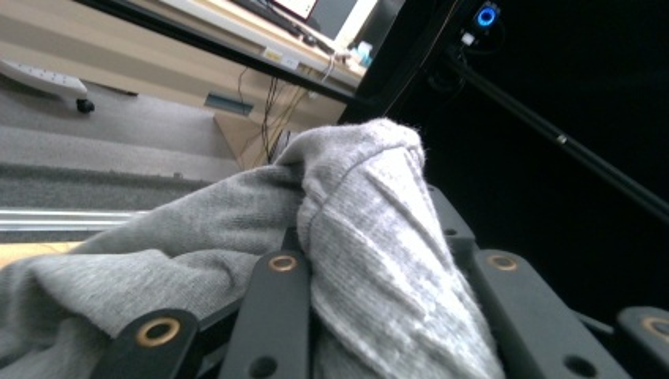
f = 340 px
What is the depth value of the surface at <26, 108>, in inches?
53.6 in

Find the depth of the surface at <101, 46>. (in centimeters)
112.5 cm

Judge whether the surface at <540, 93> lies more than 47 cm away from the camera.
Yes

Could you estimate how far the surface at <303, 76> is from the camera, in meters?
1.189 m

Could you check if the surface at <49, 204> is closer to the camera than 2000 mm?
Yes

